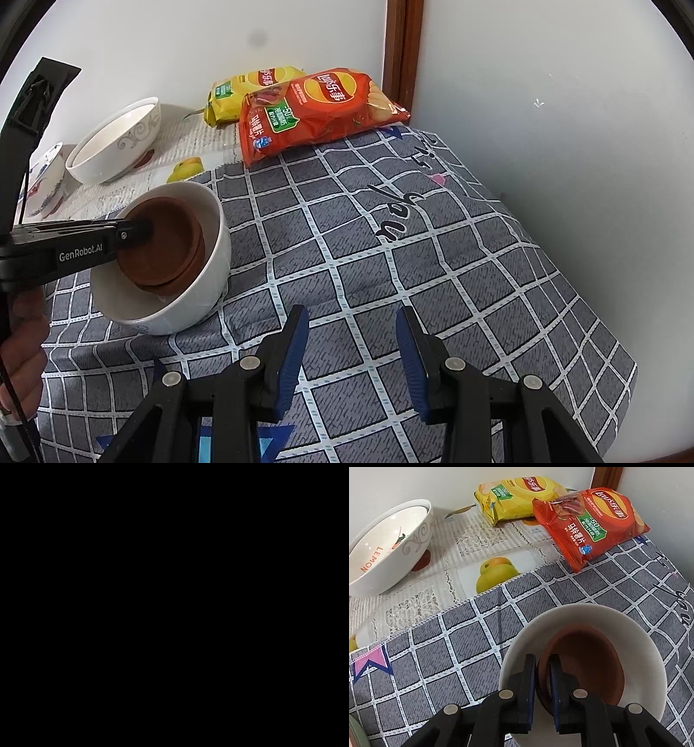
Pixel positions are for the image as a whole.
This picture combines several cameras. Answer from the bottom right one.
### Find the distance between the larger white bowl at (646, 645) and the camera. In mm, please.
113

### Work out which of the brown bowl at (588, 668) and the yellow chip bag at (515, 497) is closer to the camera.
brown bowl

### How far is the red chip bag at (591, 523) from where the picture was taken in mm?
204

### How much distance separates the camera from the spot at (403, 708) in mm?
135

